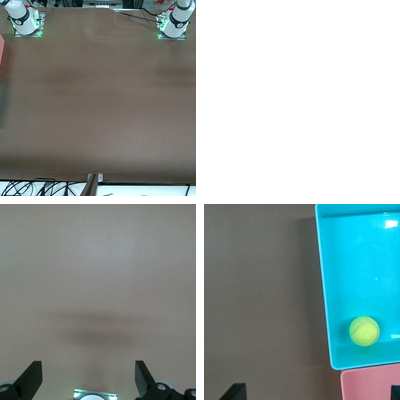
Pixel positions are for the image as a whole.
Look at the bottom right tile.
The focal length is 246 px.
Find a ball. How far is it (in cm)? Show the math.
Location: (363, 331)
Edges: (348, 331), (380, 331)
Span in pixels = 380 - 348 = 32 px
Real span ~ 6.5 cm
Distance = focal length * real span / span in pixels = 246 * 6.5 / 32 = 50.0 cm
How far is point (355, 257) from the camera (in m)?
0.543
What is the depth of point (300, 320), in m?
0.556
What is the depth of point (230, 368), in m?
0.561
